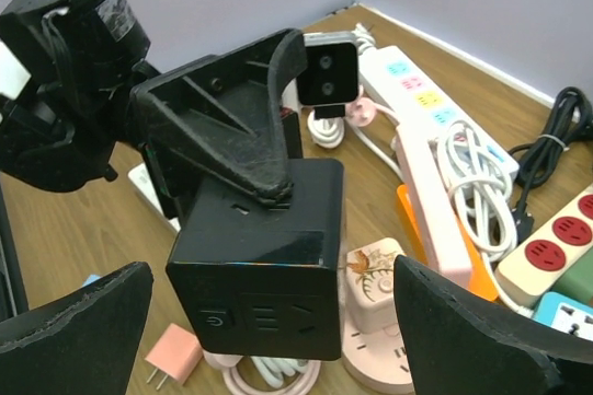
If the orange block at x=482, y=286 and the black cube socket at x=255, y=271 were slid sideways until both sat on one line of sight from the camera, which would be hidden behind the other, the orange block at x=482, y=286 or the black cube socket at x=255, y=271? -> the orange block
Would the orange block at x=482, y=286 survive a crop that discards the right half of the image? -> no
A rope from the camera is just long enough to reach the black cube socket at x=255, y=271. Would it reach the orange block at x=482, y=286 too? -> no
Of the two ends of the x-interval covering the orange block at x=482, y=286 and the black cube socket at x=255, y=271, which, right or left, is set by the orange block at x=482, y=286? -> right
